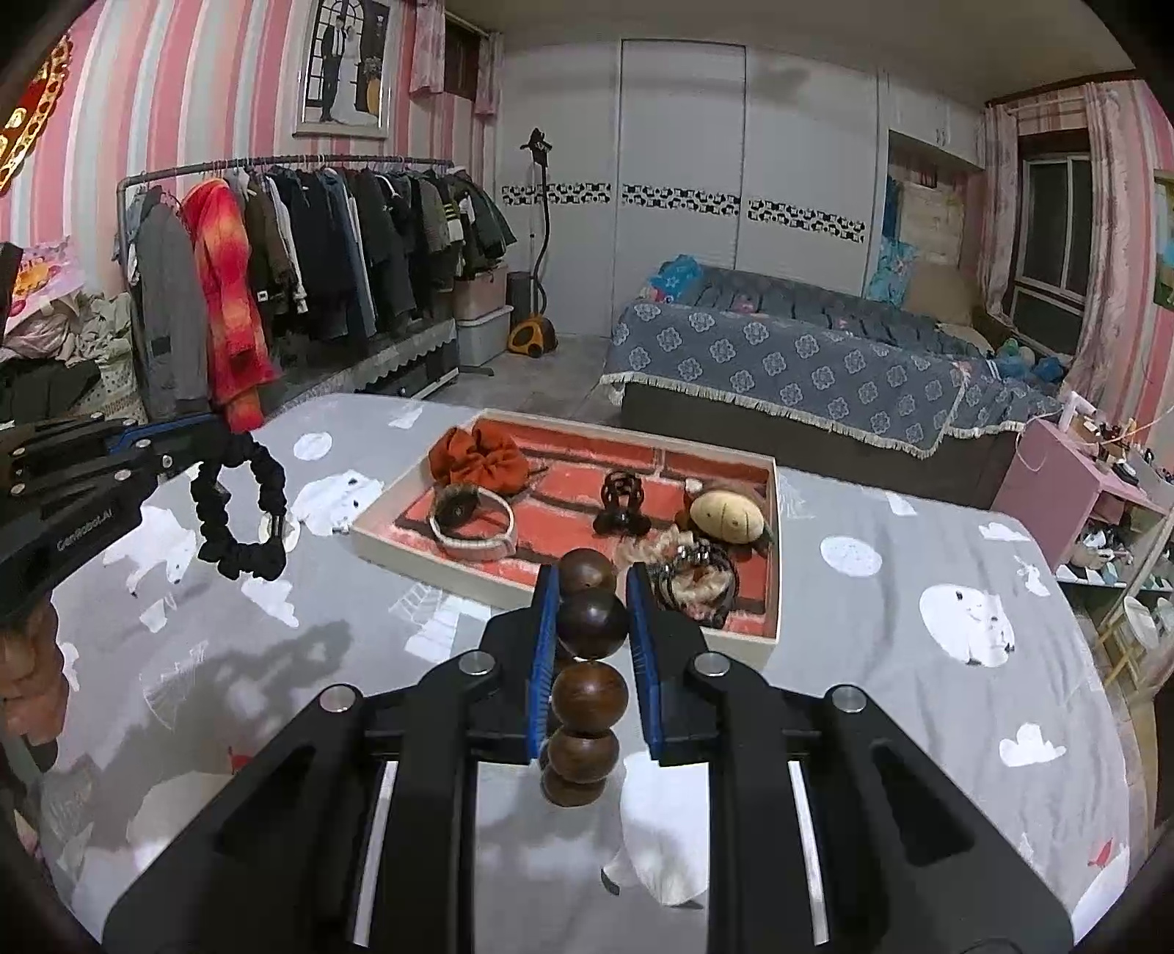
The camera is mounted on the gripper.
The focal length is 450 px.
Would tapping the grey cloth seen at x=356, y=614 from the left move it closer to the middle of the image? yes
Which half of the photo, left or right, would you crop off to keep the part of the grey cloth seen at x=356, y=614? right
